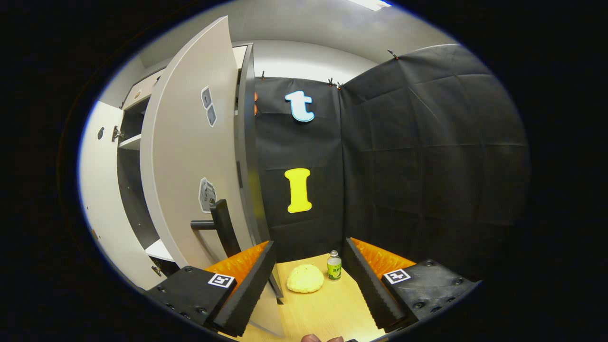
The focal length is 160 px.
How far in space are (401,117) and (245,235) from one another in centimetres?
87.3

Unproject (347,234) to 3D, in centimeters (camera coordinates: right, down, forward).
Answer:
(34.6, 54.2, 109.9)

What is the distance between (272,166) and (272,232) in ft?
1.603

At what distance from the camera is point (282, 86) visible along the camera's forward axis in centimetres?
94.5

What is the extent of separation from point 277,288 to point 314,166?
0.847 meters

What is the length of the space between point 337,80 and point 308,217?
1318mm

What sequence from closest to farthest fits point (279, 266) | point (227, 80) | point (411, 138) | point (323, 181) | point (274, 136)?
point (227, 80) < point (411, 138) < point (279, 266) < point (274, 136) < point (323, 181)

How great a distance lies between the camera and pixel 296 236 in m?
1.002

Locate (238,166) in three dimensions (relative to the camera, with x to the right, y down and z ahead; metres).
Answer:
(-0.145, -0.021, 0.310)

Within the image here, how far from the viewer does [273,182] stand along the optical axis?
3.096ft

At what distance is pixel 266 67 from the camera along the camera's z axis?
90.5cm

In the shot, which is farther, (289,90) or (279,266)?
(289,90)

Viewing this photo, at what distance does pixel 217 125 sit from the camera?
214 mm

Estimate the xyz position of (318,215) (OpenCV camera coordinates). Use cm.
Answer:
(9.6, 33.7, 106.0)

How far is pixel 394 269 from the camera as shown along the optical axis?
2.75 inches

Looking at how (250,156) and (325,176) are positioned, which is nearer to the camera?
(250,156)

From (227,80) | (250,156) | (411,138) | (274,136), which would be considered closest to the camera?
(227,80)

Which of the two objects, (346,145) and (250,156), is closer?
(250,156)

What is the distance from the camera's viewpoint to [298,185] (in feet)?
3.289

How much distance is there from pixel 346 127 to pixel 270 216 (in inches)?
34.84

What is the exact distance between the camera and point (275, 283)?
35.8 cm

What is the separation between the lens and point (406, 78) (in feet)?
1.668

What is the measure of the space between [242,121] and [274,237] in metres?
0.887
